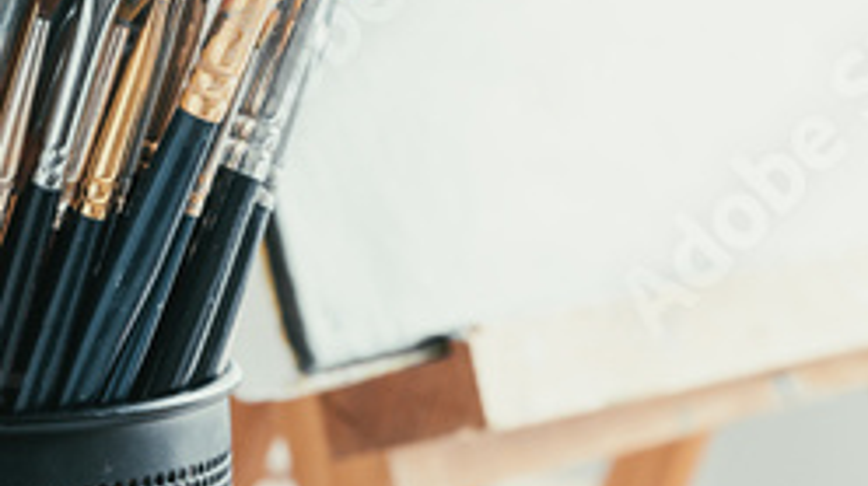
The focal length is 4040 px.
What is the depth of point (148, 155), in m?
0.54
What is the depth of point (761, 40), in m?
0.74
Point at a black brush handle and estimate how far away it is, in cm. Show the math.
Location: (138, 253)
Edge pixels: (75, 403), (194, 117)
Size in pixels = sqrt((194 - 75)**2 + (403 - 117)**2) = 310 px
Physical size ~ 4.1 cm
Depth = focal length * physical size / size in pixels = 4040 * 4.1 / 310 = 53.4 cm
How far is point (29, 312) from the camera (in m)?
0.53
